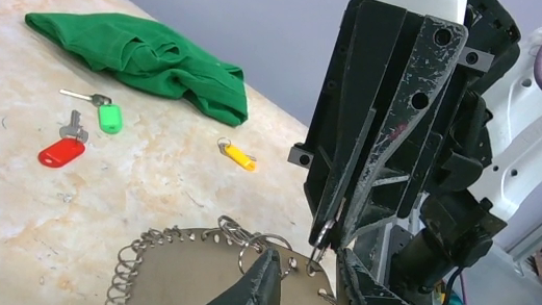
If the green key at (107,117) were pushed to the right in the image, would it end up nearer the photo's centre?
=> Yes.
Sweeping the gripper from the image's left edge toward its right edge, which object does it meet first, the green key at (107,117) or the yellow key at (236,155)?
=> The green key.
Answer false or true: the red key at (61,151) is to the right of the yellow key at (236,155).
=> False.
